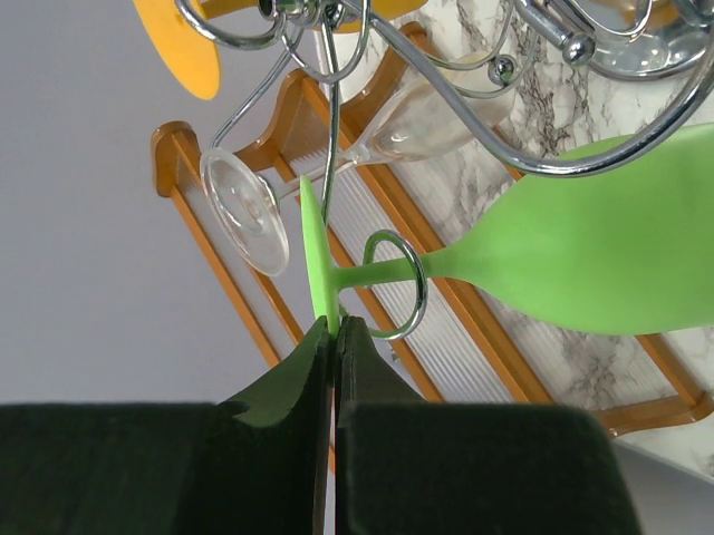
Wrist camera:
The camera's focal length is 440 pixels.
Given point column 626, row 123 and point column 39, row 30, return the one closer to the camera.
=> Point column 626, row 123.
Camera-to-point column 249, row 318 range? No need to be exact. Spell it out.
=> Eighteen inches.
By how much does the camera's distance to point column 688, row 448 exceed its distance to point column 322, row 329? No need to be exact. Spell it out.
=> Thirteen inches.
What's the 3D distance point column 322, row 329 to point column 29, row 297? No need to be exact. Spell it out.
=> Twenty inches.
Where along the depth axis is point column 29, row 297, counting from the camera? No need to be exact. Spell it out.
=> Nineteen inches.
